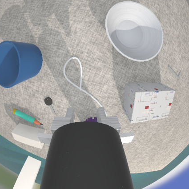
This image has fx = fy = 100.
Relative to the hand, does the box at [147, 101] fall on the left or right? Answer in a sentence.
To center on the box at [147, 101], the arm must translate right.

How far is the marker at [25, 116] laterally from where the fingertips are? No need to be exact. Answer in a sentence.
In the left-right direction, the marker at [25, 116] is displaced from the claw by 17 cm left.

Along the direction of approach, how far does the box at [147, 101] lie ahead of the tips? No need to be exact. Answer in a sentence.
In the pointing direction, the distance still to close between the jaws and the box at [147, 101] is 2 cm.

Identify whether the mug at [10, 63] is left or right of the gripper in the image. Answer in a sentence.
Aligning the TCP with the mug at [10, 63] requires a shift to the left.

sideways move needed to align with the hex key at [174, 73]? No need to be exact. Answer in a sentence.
Seen from the wrist camera, the hex key at [174, 73] is offset from the fingertips by 24 cm right.

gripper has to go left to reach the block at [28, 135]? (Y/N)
Y

